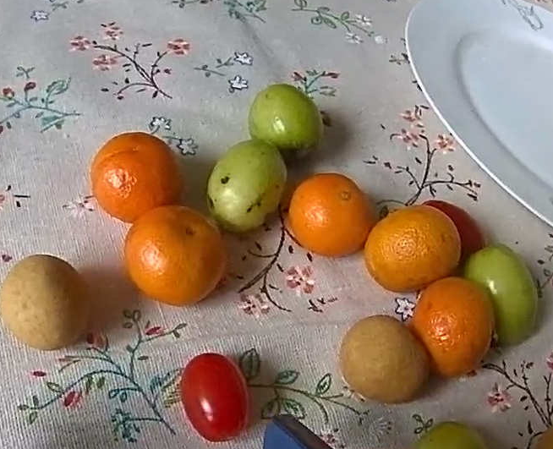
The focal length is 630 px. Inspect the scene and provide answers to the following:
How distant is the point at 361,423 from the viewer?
194mm

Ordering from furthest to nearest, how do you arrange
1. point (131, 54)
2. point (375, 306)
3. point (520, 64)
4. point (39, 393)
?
point (520, 64)
point (131, 54)
point (375, 306)
point (39, 393)

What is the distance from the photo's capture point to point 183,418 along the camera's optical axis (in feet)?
0.600

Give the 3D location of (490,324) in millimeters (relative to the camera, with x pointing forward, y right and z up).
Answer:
(203, 74, -32)

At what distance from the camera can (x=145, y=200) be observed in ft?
0.677

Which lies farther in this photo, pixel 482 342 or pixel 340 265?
pixel 340 265

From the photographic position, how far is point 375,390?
189 mm

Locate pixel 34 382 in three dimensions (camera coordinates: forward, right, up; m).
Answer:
(0.173, -0.071, -0.047)

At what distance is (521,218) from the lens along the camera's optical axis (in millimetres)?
271

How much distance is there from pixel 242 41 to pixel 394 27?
0.328 feet

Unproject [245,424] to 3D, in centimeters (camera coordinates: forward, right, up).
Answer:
(17.7, -0.8, -5.8)

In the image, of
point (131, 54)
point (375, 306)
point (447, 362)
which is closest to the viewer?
point (447, 362)

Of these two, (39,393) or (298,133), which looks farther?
(298,133)

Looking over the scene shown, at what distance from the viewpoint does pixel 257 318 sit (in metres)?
0.209

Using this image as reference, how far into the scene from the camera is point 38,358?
0.180 metres

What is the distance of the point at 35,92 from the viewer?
0.819 ft

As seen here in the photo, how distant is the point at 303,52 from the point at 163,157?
0.125 m

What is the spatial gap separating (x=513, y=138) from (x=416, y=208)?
0.115 metres

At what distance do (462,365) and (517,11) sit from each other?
0.272 m

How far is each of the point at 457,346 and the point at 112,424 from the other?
11.1 cm

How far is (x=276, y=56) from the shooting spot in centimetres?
30.0

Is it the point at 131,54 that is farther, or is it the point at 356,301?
the point at 131,54

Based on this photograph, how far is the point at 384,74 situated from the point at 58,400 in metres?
0.223
